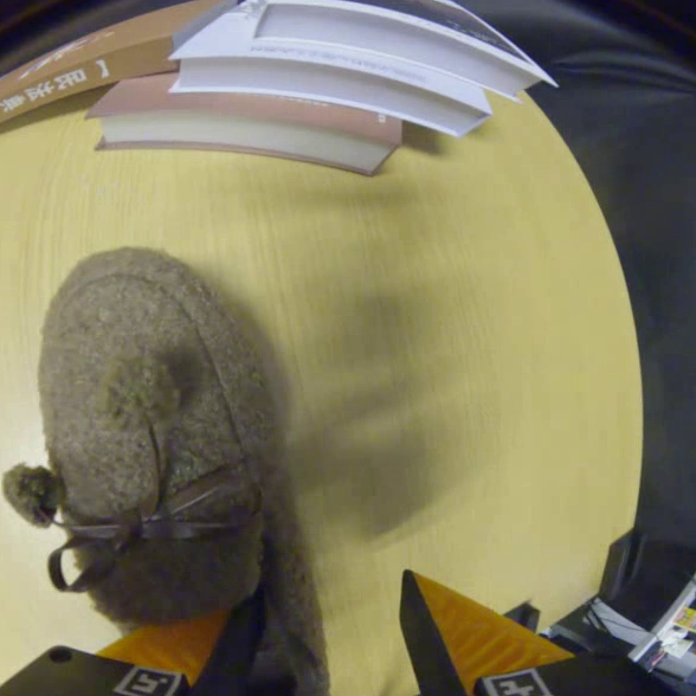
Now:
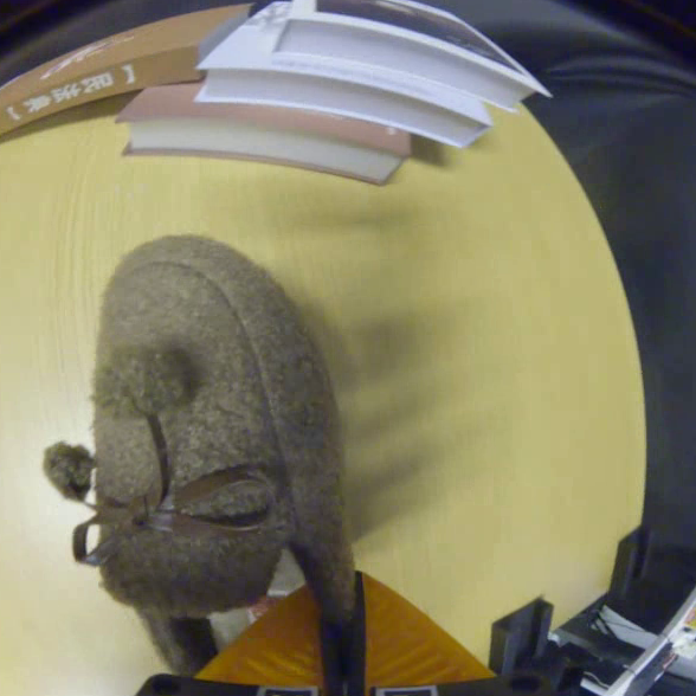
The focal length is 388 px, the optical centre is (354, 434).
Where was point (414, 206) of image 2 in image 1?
[405, 198]
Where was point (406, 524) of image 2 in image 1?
[391, 530]
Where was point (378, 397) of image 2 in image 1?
[363, 399]
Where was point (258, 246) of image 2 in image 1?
[236, 242]
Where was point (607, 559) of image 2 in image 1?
[598, 561]
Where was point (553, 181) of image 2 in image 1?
[555, 171]
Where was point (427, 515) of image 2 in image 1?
[413, 521]
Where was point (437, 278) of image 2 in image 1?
[428, 274]
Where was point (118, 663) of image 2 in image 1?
hidden
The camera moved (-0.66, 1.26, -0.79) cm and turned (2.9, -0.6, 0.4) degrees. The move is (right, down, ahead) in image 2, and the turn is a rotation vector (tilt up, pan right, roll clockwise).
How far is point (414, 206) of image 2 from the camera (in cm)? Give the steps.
Same point in image 1: (405, 198)
Lens distortion: too large to triangulate
Estimated depth ≈ 19.1 cm
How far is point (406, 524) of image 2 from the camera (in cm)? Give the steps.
Same point in image 1: (391, 530)
Lens distortion: too large to triangulate
Estimated depth ≈ 20.9 cm
